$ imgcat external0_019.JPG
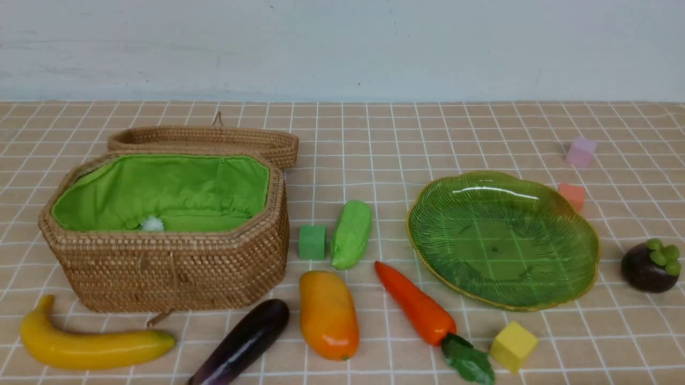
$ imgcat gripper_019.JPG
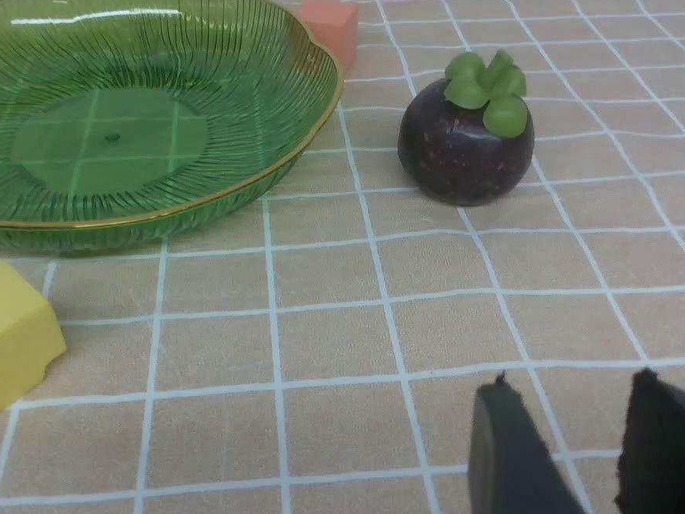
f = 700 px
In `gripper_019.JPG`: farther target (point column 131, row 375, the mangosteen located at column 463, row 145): the mangosteen located at column 463, row 145
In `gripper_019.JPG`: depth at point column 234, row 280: 12.1 in
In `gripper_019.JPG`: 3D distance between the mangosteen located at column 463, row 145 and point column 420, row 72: 5.7 in
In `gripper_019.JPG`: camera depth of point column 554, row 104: 16.7 in
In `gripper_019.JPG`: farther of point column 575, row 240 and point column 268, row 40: point column 268, row 40
